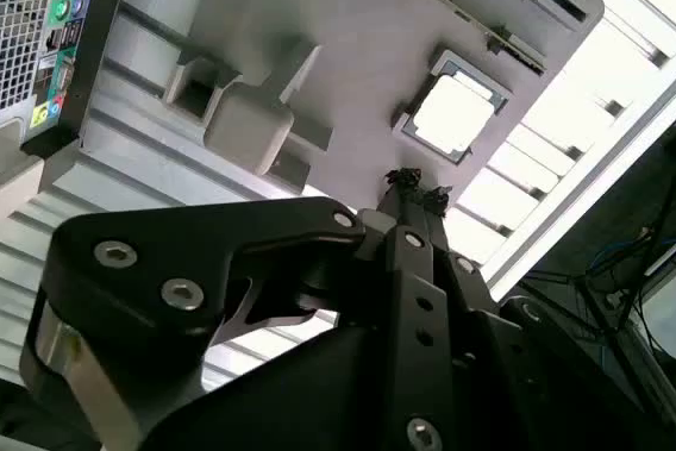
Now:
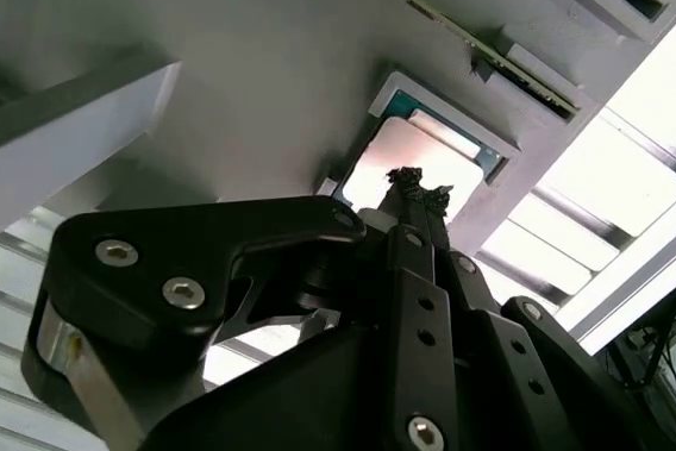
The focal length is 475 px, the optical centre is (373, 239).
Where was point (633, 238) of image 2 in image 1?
[583, 153]
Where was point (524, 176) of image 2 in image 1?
[517, 112]
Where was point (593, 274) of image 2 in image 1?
[560, 178]
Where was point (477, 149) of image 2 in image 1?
[491, 94]
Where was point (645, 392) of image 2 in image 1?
[618, 337]
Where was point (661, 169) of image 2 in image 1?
[597, 108]
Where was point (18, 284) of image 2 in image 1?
[189, 193]
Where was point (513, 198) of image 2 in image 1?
[510, 125]
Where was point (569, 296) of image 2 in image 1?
[545, 194]
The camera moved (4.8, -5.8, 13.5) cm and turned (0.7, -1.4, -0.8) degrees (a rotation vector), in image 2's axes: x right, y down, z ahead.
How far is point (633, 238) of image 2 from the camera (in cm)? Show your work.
Same point in image 1: (583, 153)
Lens distortion: small
Without the rotation = (583, 153) rotated by (-0.7, 1.4, 0.8) degrees = (598, 161)
Parallax in y = 161 − 238 = -77 px
Pixels from centre = 161 − 239 = -78 px
Depth = (focal length × move down − pixels from centre × move ahead) / parallax = (475 × (-5.8) − (-78) × 13.5) / (-77) = (-2755 − (-1053)) / (-77) = -1702 / (-77) = 22.1 cm
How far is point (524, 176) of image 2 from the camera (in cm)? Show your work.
Same point in image 1: (517, 112)
Lens distortion: small
Without the rotation = (517, 112) rotated by (-0.7, 1.4, 0.8) degrees = (531, 119)
Parallax in y = 119 − 176 = -57 px
Pixels from centre = 119 − 239 = -120 px
Depth = (focal length × move down − pixels from centre × move ahead) / parallax = (475 × (-5.8) − (-120) × 13.5) / (-57) = (-2755 − (-1620)) / (-57) = -1135 / (-57) = 19.9 cm
